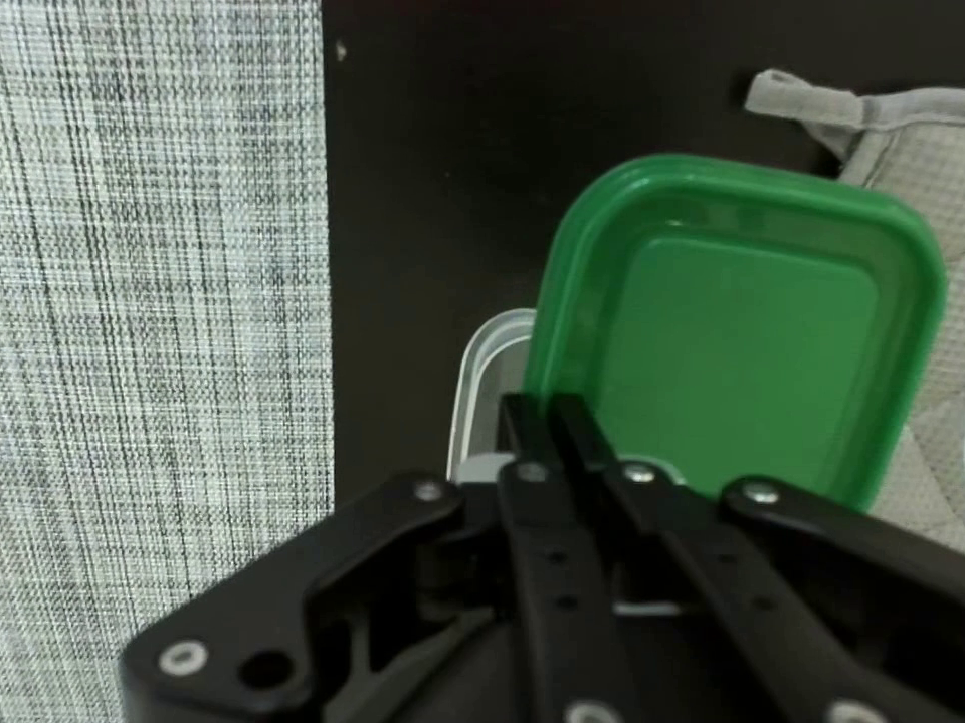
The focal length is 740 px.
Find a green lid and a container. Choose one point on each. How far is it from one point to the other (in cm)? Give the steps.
Green lid: at (747, 340), depth ~ 16.6 cm
Container: at (471, 392), depth ~ 26.1 cm
Gap across the image ~ 5.6 cm
Depth gap = 26.1 - 16.6 = 9.5 cm
Straight-line distance = sqrt(gap across the image**2 + depth gap**2) = sqrt(5.6**2 + 9.5**2) = 11.0 cm
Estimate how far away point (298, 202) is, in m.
0.252
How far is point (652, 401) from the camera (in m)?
0.170
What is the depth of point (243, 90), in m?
0.234
